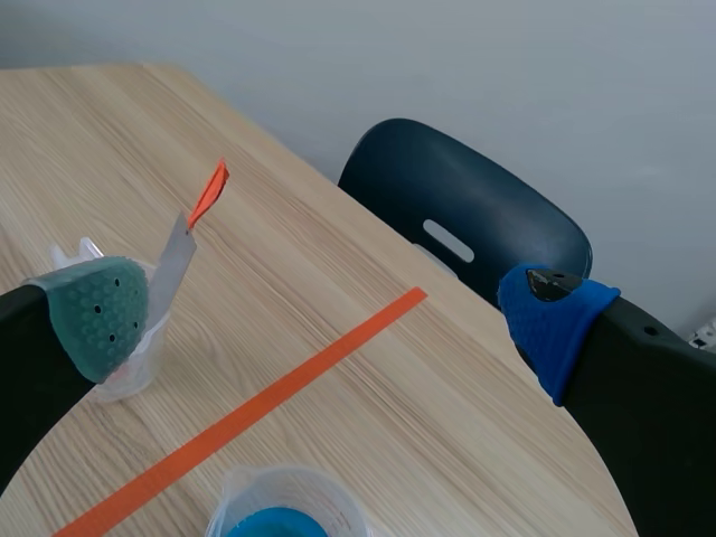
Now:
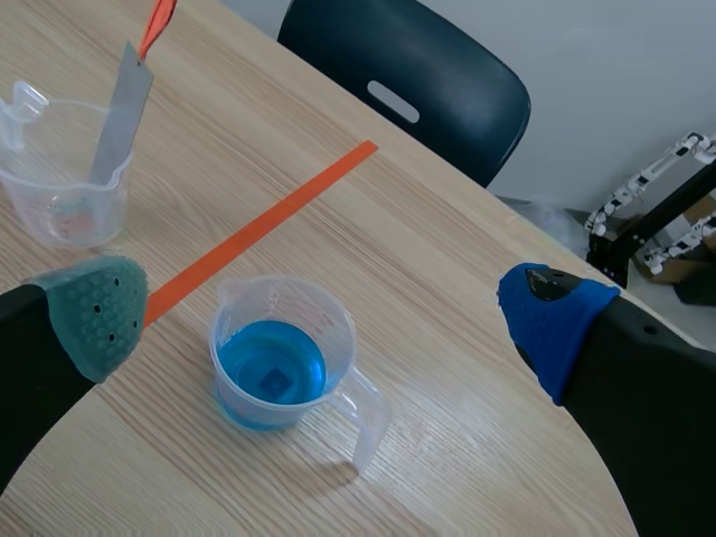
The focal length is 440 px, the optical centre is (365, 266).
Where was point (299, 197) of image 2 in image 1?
[338, 349]
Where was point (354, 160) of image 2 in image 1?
[400, 308]
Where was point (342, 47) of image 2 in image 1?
[400, 189]
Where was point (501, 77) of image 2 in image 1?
[560, 224]
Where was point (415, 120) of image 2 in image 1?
[470, 259]
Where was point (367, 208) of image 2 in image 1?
[410, 364]
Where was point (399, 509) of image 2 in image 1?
out of view
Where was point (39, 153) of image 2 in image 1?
hidden
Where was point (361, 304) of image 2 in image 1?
[393, 484]
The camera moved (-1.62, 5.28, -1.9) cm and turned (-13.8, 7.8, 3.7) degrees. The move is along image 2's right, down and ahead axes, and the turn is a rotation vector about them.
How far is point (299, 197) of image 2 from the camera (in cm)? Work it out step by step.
Match in image 1: (338, 349)
Lens distortion: small
Without the rotation = (338, 349) rotated by (13.8, -7.8, -3.7) degrees = (280, 246)
Parallax in y = 246 - 197 = 49 px
Pixels from centre = 246 - 266 = -20 px
Depth = (focal length * move down - pixels from centre * move ahead) / parallax = (440 * 5.28 - (-20) * (-1.9)) / 49 = (2323.2 - 38) / 49 = 2285.2 / 49 = 46.6 cm
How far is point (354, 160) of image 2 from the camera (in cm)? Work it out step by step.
Match in image 1: (400, 308)
Lens distortion: small
Without the rotation = (400, 308) rotated by (13.8, -7.8, -3.7) degrees = (339, 201)
Parallax in y = 201 - 160 = 41 px
Pixels from centre = 201 - 266 = -65 px
Depth = (focal length * move down - pixels from centre * move ahead) / parallax = (440 * 5.28 - (-65) * (-1.9)) / 41 = (2323.2 - 123.5) / 41 = 2199.7 / 41 = 53.7 cm
